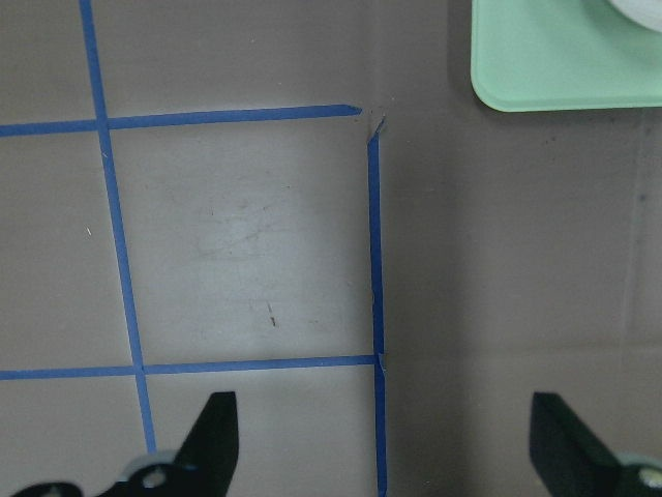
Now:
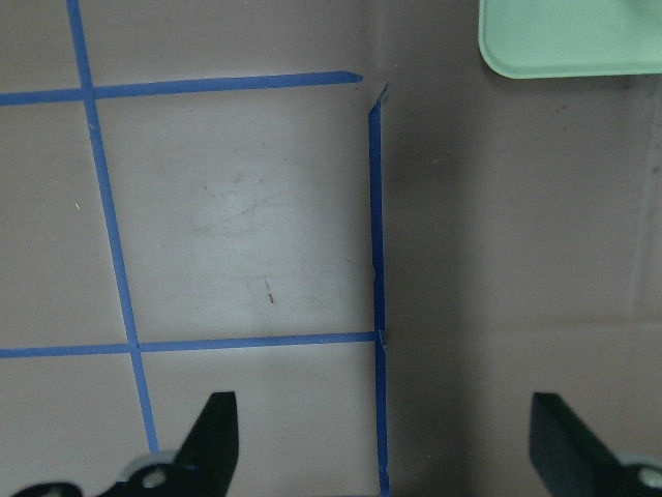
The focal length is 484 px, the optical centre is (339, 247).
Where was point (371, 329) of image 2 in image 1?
[371, 353]
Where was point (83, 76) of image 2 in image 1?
[98, 108]
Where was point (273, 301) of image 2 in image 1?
[275, 324]
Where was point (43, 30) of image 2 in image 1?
[63, 66]
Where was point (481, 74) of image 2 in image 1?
[474, 107]
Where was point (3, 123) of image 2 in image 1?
[21, 152]
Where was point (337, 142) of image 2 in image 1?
[338, 171]
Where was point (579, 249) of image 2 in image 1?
[572, 273]
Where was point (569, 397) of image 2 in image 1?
hidden
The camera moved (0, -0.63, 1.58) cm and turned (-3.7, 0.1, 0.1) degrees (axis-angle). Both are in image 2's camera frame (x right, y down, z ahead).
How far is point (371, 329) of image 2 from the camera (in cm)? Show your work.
Match in image 1: (371, 353)
Lens distortion: small
With the camera's turn undone = (371, 353) rotated by (3.7, -0.1, -0.1) degrees = (370, 321)
Disparity in y = 321 − 329 = -8 px, too small to triangulate
Estimated depth ≈ 47.1 cm
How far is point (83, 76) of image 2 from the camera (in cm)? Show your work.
Match in image 1: (98, 108)
Lens distortion: small
With the camera's turn undone = (98, 108) rotated by (3.7, -0.1, -0.1) degrees = (92, 74)
Disparity in x = 92 − 83 = 9 px, too small to triangulate
Estimated depth ≈ 40.4 cm
